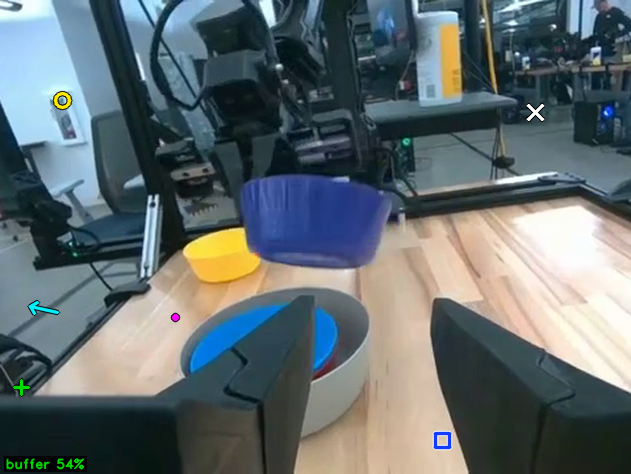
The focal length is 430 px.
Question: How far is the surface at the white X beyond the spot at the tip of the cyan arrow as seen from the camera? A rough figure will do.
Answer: 1852 millimetres

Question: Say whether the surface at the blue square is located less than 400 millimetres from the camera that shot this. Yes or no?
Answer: yes

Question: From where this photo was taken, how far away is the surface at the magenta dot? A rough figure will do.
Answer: 550 millimetres

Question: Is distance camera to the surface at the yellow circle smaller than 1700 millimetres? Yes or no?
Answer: no

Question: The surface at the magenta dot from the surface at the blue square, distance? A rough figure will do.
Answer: 371 millimetres

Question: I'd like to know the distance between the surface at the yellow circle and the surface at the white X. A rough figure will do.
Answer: 4807 millimetres

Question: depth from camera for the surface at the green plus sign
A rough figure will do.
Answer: 436 millimetres

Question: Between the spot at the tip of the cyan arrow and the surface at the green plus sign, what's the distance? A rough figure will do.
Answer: 2655 millimetres

